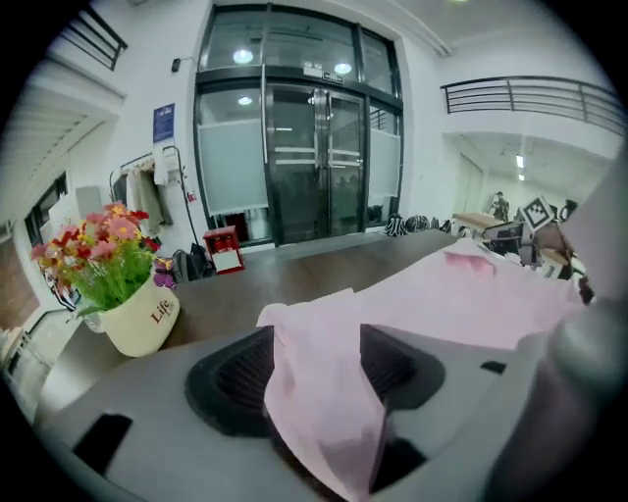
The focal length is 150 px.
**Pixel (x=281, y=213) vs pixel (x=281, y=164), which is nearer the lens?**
pixel (x=281, y=164)

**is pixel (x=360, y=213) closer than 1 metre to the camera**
No

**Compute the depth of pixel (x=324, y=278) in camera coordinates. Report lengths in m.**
0.26

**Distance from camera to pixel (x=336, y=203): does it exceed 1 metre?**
Yes

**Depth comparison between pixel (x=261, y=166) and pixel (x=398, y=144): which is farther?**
pixel (x=398, y=144)

